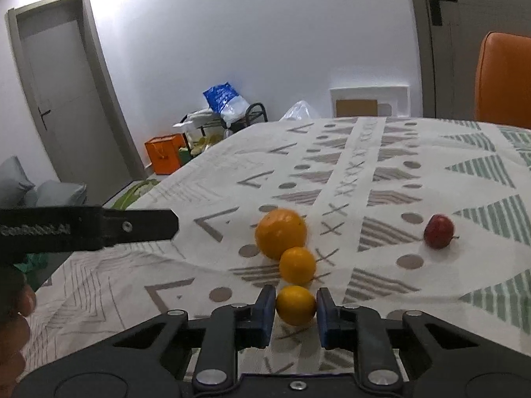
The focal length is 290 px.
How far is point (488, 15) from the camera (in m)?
0.97
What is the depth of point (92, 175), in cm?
212.5
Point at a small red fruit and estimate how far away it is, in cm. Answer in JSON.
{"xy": [439, 231], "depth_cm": 19.1}
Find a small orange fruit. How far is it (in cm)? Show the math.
Location: (297, 264)
Endpoints: (279, 266), (315, 266)
Apparent size = 315 − 279 = 36 px
Physical size ≈ 2.5 cm
Depth = focal length × physical size / apparent size = 290 × 2.5 / 36 = 20.1 cm
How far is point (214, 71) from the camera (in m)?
1.82
